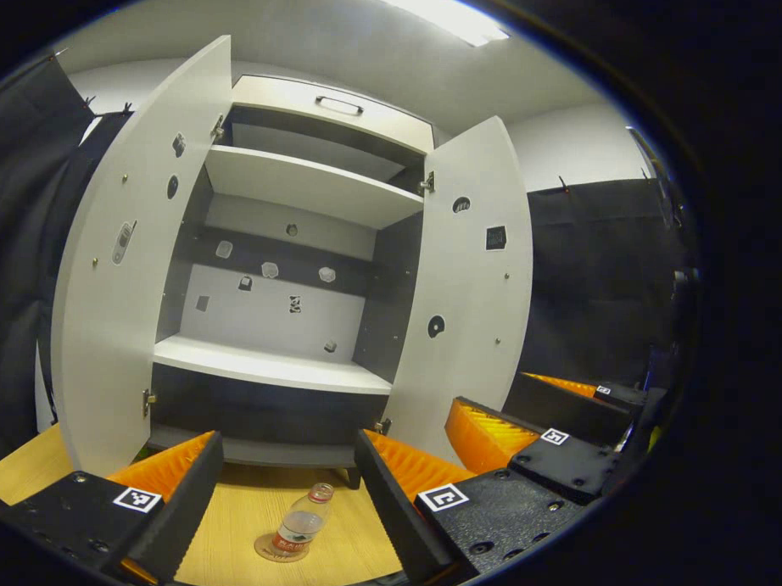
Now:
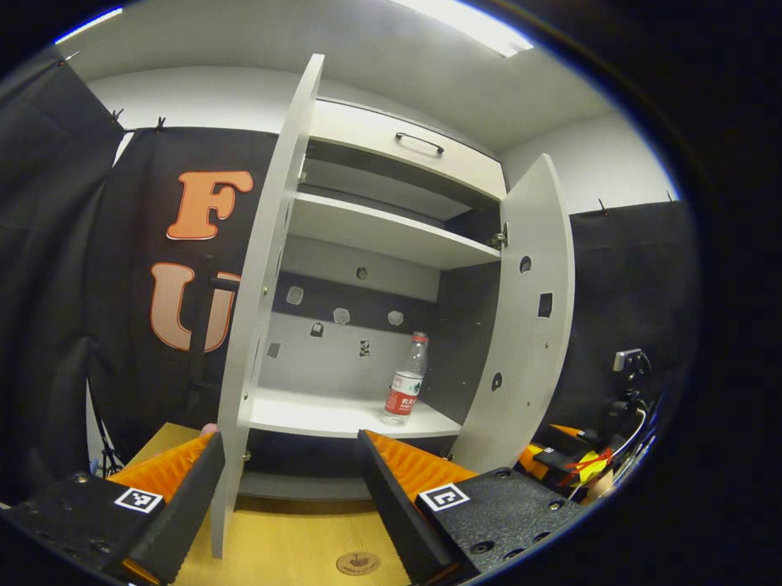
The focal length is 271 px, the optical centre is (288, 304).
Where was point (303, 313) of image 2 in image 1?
[232, 267]
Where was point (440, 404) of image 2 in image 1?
[373, 365]
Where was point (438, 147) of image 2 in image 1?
[358, 108]
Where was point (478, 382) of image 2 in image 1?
[405, 332]
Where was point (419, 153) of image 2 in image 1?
[339, 112]
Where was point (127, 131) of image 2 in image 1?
[97, 115]
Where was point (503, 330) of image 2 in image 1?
[429, 271]
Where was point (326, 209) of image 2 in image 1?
[243, 160]
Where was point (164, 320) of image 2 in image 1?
hidden
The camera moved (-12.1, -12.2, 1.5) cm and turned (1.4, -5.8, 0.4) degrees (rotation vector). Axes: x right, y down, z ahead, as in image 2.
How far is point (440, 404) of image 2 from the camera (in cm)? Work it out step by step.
Match in image 1: (373, 365)
Lens distortion: too large to triangulate
Depth ≈ 58.8 cm
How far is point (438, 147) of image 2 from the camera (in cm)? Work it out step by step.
Match in image 1: (358, 108)
Lens distortion: too large to triangulate
Depth ≈ 44.0 cm
